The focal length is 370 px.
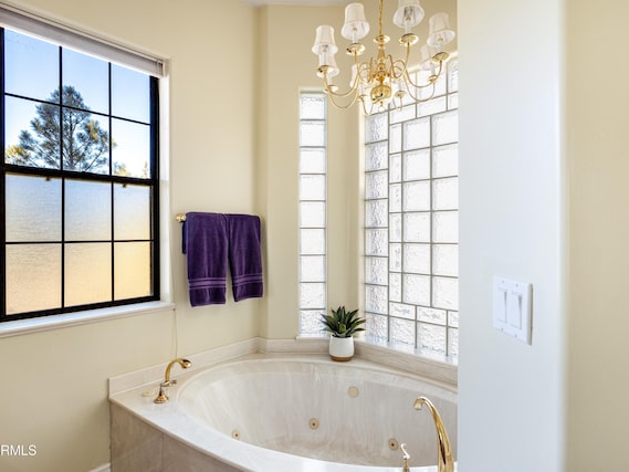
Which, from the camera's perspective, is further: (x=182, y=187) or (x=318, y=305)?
(x=318, y=305)

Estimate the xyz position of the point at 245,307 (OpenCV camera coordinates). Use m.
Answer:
(-0.53, 0.55, 2.83)

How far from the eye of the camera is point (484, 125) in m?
0.87

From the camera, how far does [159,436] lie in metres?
1.75

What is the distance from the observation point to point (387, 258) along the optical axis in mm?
2727

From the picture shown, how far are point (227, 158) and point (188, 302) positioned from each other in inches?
41.4

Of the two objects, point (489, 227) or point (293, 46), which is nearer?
point (489, 227)

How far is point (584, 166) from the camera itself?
0.60 meters

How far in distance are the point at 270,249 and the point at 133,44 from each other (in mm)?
1580

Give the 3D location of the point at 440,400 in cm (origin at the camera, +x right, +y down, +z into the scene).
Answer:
(73, 96, 216)

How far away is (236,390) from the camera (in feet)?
7.98

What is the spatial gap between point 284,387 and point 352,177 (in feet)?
5.25

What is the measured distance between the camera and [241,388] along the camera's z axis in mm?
2458

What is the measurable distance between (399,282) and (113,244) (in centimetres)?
190

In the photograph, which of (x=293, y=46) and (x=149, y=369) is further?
(x=293, y=46)

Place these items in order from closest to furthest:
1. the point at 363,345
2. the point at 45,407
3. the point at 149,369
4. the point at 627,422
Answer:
the point at 627,422 → the point at 45,407 → the point at 149,369 → the point at 363,345

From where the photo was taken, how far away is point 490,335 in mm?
845

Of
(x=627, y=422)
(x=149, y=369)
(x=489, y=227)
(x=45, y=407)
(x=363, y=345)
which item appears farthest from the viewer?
(x=363, y=345)

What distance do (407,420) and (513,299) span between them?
5.88 ft

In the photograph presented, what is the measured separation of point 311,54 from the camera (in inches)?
111

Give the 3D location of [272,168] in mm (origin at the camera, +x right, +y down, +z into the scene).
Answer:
(-322, -516, 2819)

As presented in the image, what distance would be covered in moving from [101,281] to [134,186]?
609 mm

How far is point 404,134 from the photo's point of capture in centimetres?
262
